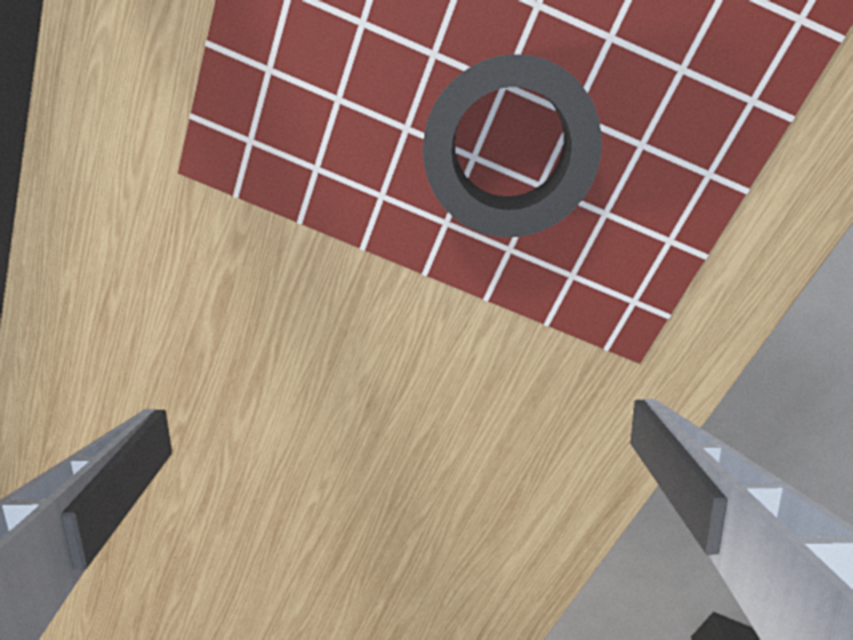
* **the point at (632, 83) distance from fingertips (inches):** 13.8
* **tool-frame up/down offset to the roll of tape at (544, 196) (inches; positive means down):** -1.0
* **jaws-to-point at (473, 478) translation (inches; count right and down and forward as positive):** (+2.2, +9.2, +13.6)
